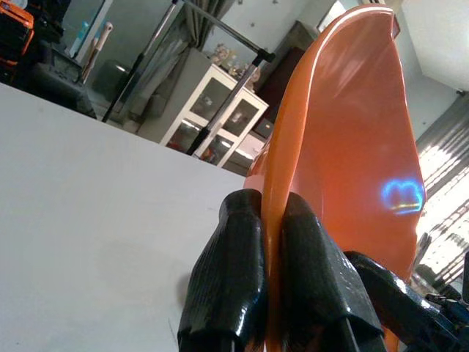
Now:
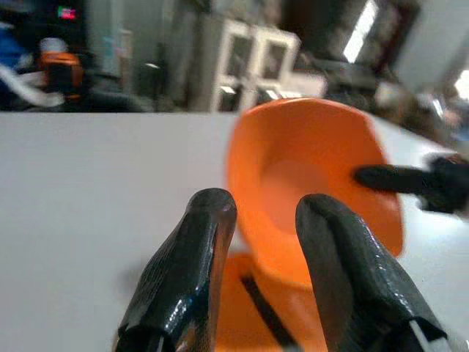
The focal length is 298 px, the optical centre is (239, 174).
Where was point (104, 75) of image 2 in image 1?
[66, 57]
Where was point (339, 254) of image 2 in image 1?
on the gripper
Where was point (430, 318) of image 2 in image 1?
on the gripper
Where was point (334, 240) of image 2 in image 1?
on the gripper
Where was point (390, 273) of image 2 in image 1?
on the gripper
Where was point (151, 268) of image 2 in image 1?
on the gripper
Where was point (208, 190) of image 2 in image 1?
on the gripper
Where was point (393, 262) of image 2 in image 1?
on the gripper
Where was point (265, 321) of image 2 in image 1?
out of view
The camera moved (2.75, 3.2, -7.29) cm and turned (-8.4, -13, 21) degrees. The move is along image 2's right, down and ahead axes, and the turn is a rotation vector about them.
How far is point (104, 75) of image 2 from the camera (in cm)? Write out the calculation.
Match in image 1: (66, 57)
Lens distortion: small
With the camera's turn undone = (66, 57) rotated by (8.4, 13, -21) degrees = (105, 77)
Parallax in y = 77 - 75 = 2 px, too small to triangulate
Depth by eye ≈ 78.6 cm
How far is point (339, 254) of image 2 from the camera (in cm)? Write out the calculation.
Match in image 1: it moves with the camera, so can't triangulate
Depth by eye ≈ 6.8 cm
